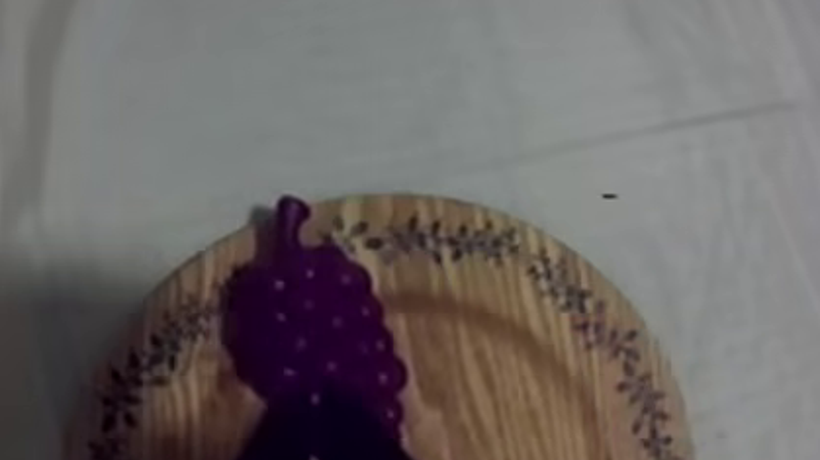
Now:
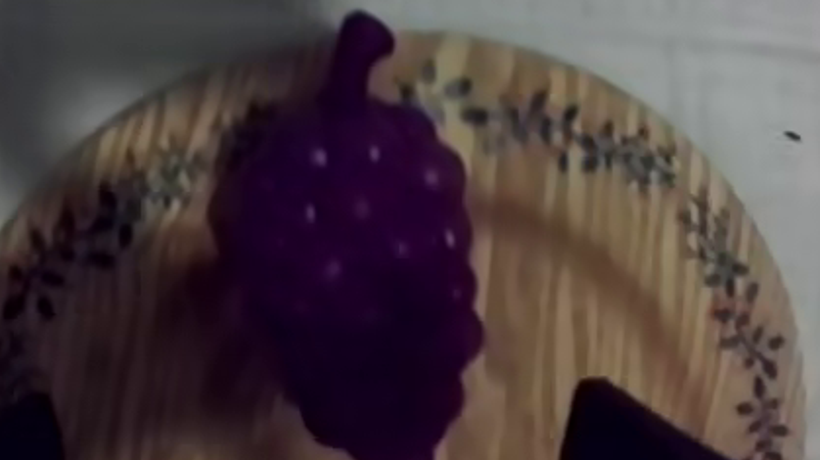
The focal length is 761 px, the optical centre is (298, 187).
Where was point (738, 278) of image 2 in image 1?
[586, 300]
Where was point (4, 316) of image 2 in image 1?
[103, 429]
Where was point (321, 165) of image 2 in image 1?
[281, 288]
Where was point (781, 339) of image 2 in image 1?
[634, 332]
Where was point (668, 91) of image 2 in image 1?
[506, 192]
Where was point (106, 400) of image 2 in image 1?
out of view
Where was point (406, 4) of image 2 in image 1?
[317, 185]
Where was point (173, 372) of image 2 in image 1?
[220, 446]
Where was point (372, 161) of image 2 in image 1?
[309, 278]
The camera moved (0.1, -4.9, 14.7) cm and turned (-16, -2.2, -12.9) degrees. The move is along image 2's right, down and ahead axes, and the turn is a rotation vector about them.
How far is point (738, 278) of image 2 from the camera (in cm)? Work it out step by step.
In image 1: (586, 300)
Lens distortion: too large to triangulate
Depth ≈ 24.3 cm
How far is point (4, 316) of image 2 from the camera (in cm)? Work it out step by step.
In image 1: (103, 429)
Lens distortion: too large to triangulate
Depth ≈ 24.7 cm
